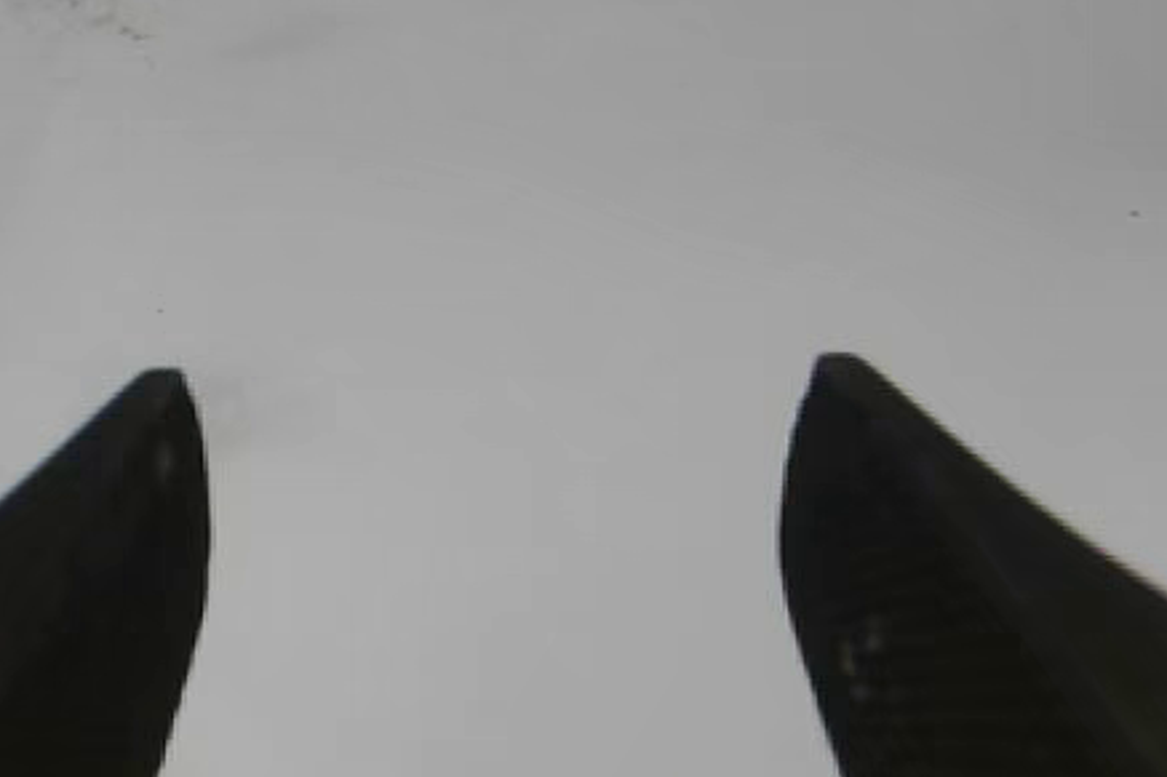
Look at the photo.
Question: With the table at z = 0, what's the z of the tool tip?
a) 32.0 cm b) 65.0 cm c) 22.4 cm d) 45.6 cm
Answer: c

